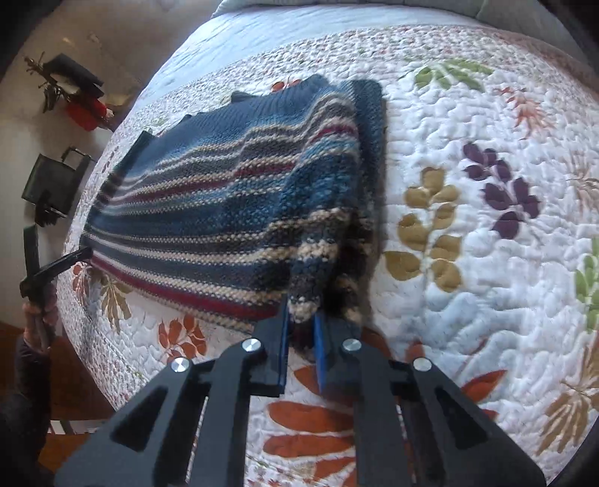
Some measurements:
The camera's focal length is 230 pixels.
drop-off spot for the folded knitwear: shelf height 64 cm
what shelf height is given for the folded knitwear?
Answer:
the shelf height given is 64 cm.
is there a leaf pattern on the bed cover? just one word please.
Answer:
yes
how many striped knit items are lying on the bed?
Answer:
there's one striped knit item on the bed.
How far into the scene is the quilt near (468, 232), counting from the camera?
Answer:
The distance from the camera to the quilt near (468, 232) is 0.129 m.
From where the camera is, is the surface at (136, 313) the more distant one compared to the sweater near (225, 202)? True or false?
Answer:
true
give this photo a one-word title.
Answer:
laundry
